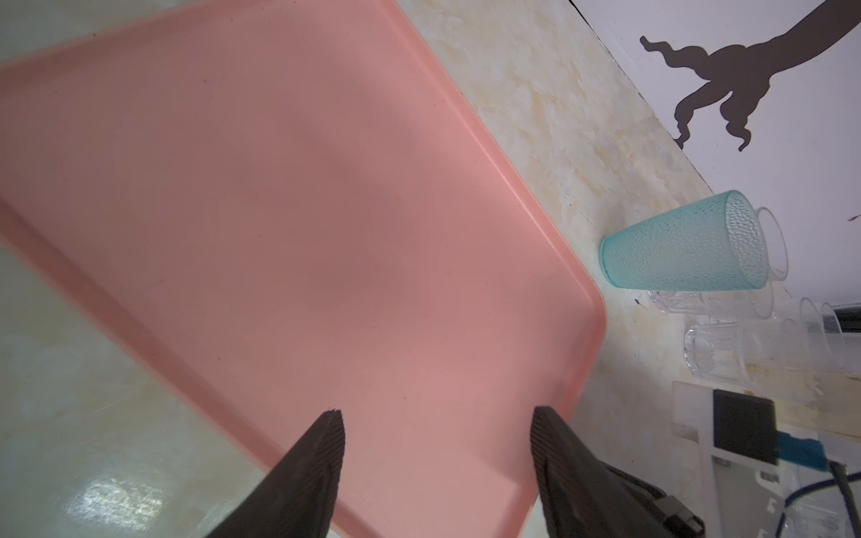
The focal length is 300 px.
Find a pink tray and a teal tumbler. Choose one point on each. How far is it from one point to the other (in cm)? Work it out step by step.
Pink tray: at (264, 193), depth ≈ 18.8 cm
Teal tumbler: at (697, 249), depth ≈ 25.4 cm
Gap across the image ≈ 33.0 cm
Depth gap = 25.4 - 18.8 = 6.6 cm
Straight-line distance = √(gap across the image² + depth gap²) = √(33.0² + 6.6²) = 33.7 cm
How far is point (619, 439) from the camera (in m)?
0.299
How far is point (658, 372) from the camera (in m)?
0.353
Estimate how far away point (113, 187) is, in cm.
15.5
